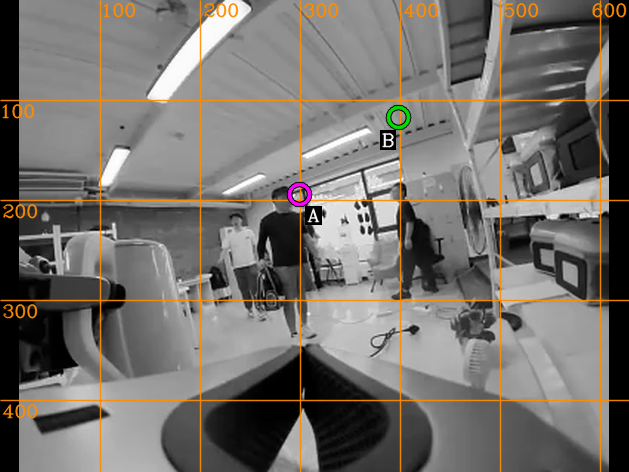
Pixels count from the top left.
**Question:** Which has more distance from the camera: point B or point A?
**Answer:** point A

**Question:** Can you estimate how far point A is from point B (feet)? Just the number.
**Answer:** 9.3

